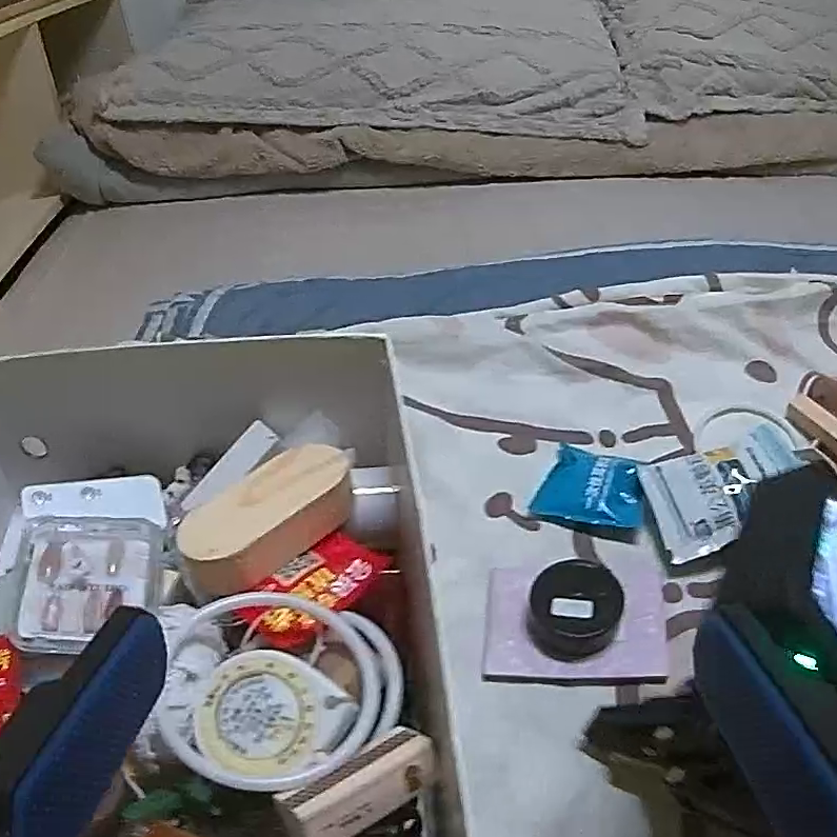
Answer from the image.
Q1. If the robot turns its camera a little to the left, does the blue-white packet near [591, 491] move toward the middle of the view?
A1. no

Q2. With only rightward moves allowed in the camera's view, which of the blue-white packet near [591, 491] or the wooden block near [293, 500] should be moved to close the gap between them?
A2. the wooden block

Q3. Were the photo reflected across its horizontal midline, where would the white box near [112, 410] end up, left or right?
A3. left

